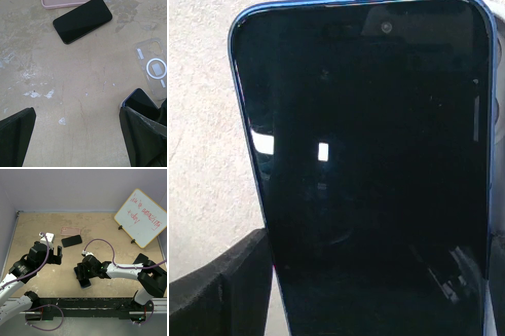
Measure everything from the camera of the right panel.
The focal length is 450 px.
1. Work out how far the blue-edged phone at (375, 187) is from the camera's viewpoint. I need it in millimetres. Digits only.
133
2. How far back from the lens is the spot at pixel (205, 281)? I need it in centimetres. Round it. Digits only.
10
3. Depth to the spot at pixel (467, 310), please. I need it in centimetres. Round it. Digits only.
14
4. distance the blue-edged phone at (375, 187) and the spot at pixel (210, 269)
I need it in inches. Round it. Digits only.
2
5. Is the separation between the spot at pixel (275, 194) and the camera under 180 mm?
yep
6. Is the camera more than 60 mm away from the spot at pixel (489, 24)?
yep
